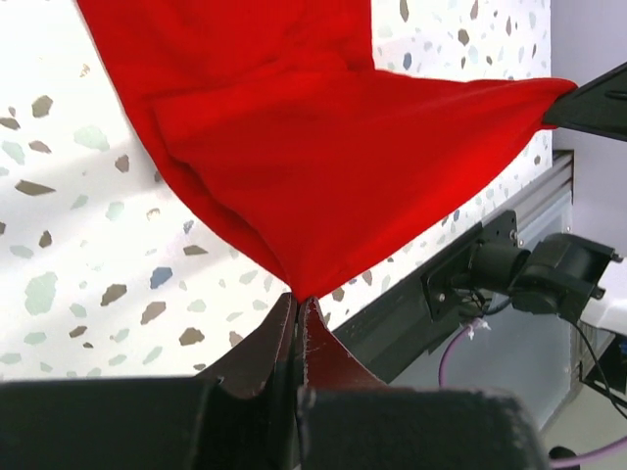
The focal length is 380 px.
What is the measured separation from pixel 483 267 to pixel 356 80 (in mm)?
286

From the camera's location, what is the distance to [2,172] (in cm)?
21.2

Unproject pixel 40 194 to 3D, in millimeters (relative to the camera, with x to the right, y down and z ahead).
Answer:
(-166, -26, 224)

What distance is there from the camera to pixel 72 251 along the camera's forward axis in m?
0.24

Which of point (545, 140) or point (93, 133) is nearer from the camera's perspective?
point (93, 133)

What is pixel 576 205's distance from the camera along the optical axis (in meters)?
0.66

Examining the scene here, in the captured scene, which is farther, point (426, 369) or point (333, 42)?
point (426, 369)

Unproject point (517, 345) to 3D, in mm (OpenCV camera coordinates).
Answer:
(335, 181, 641)

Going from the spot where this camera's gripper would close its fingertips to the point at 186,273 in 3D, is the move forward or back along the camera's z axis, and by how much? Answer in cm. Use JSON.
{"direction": "forward", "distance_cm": 13.9}

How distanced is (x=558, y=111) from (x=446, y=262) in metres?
0.25

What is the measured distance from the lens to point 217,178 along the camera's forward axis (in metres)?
0.23

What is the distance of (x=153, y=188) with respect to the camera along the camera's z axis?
26.1 cm

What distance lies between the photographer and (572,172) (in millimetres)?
644

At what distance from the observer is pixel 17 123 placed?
21.2 cm

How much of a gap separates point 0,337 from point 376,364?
33.9 centimetres

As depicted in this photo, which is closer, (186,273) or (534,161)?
(186,273)

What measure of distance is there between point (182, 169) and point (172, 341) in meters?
0.13

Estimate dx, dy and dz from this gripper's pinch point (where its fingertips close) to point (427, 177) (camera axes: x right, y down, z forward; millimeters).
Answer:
(66, -57, 55)

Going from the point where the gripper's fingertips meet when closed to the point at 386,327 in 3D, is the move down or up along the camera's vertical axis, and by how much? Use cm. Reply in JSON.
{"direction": "down", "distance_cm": 7.7}

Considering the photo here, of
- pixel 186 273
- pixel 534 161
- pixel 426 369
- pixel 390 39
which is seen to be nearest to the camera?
pixel 186 273

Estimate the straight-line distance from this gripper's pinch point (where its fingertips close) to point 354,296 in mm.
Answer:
256

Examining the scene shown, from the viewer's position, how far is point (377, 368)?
43.4 cm

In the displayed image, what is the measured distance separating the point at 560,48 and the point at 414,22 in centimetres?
33.6

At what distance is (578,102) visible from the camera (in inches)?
9.31

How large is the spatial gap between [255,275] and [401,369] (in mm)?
242

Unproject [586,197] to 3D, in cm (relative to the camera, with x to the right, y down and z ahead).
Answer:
(45.4, -7.0, 64.3)

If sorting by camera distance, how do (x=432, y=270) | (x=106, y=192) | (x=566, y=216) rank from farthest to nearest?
(x=566, y=216)
(x=432, y=270)
(x=106, y=192)
